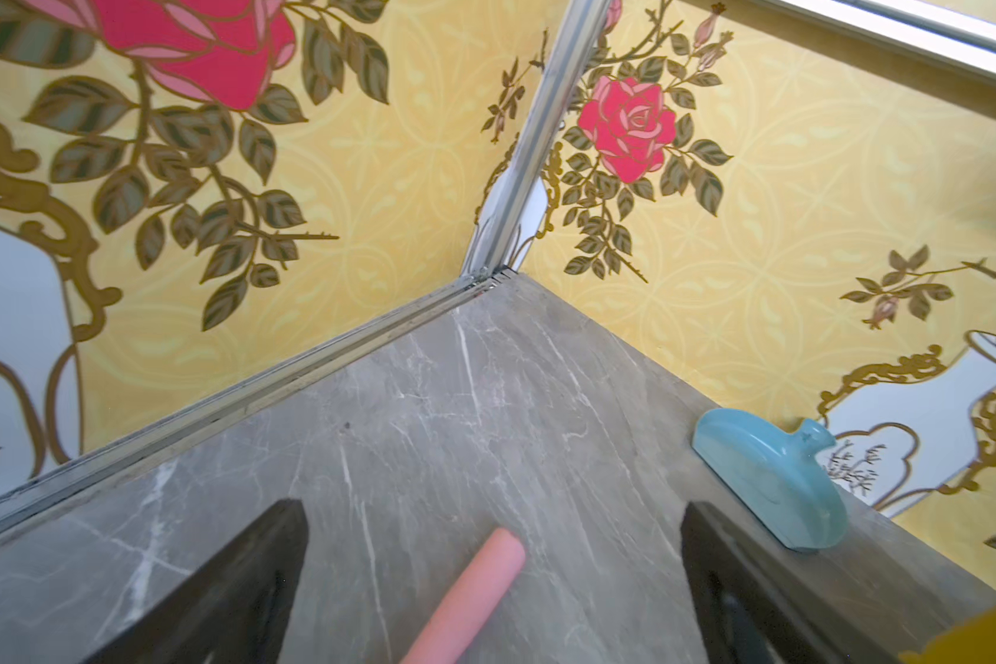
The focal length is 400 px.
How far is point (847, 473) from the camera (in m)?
0.474
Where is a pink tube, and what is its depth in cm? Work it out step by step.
Pixel: (469, 600)
Edges: (447, 592), (488, 619)
Size in pixels = √((488 - 447)² + (619 - 592)²) = 49 px
True size ≈ 2.5 cm
Distance = focal length · true size / size in pixels = 400 · 2.5 / 49 = 20.4 cm
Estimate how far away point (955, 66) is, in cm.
35.2
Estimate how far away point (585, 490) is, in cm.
31.8
